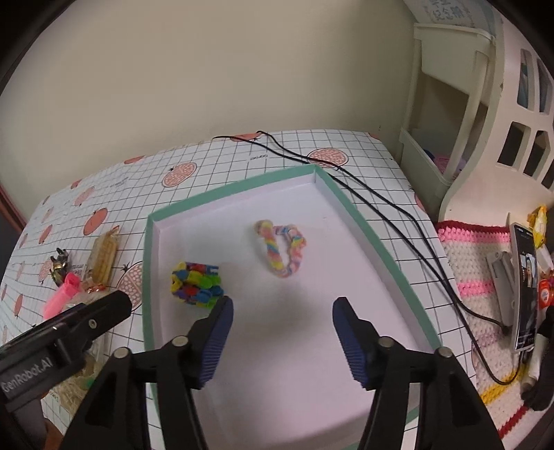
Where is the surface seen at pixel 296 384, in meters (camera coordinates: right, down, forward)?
(0.013, 0.112, 0.144)

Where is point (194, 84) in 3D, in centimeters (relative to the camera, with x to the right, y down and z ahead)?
(-18.2, -33.5, 32.8)

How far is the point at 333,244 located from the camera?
0.22 m

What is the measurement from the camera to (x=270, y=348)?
0.537 feet

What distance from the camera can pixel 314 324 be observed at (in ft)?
0.57

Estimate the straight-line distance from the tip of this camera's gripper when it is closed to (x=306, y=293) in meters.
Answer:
0.07

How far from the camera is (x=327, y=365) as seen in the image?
0.15 m

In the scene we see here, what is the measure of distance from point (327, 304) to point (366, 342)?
0.11 meters

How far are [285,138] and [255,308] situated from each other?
0.32 metres

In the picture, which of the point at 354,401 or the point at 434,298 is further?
the point at 434,298

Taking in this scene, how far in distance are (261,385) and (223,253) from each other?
137mm

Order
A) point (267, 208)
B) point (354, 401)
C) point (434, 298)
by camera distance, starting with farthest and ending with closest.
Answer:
point (267, 208), point (434, 298), point (354, 401)

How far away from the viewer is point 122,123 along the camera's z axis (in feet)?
1.19

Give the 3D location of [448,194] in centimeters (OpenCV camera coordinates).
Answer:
(21.6, -6.4, 20.6)

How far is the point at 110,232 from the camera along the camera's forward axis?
0.760ft

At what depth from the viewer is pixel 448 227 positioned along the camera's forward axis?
217 millimetres

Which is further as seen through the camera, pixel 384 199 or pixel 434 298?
pixel 384 199

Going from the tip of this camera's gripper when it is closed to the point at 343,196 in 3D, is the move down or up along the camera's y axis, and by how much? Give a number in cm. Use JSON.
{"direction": "up", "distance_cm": 8.9}

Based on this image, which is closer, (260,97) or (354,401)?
(354,401)

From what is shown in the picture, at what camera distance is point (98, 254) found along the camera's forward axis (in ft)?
0.67

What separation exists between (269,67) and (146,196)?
338 millimetres

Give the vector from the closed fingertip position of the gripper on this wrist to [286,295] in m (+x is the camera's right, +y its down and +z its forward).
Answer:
(0.004, 0.011, 0.062)

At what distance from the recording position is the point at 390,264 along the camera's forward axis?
176 millimetres

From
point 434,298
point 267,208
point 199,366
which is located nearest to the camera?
point 199,366

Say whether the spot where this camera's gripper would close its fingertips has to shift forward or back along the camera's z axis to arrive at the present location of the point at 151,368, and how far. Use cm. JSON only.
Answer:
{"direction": "back", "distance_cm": 6.9}

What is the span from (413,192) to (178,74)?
49.8 cm

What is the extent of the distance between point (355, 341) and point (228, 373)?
12.6cm
